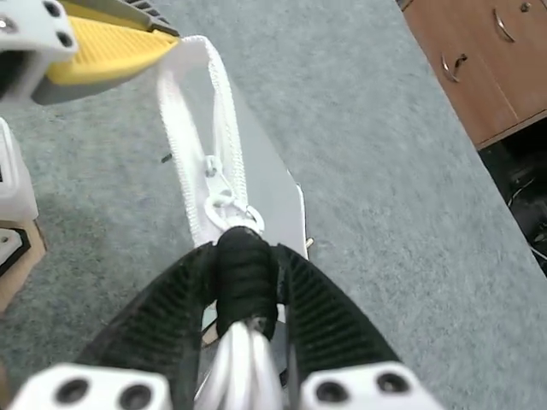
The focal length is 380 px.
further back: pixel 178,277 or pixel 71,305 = pixel 71,305
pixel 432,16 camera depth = 1.216m
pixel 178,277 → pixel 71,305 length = 0.242m
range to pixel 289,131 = 0.413m
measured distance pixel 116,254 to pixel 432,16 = 1.258m
